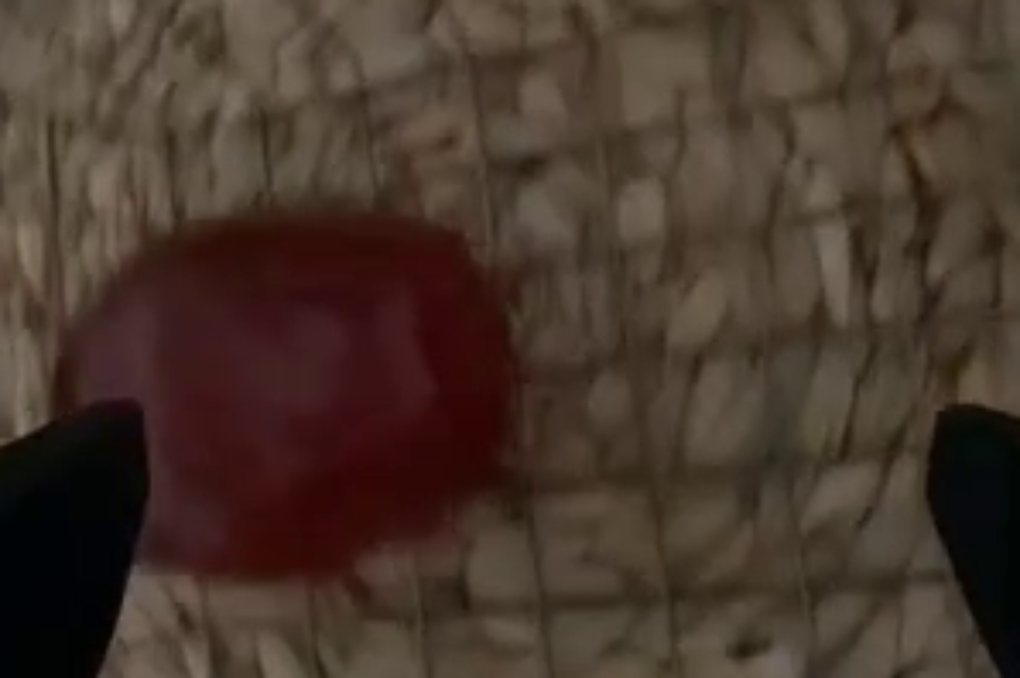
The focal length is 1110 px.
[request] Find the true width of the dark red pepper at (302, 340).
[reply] About 9.2 cm
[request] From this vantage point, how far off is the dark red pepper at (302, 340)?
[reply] About 21.0 cm
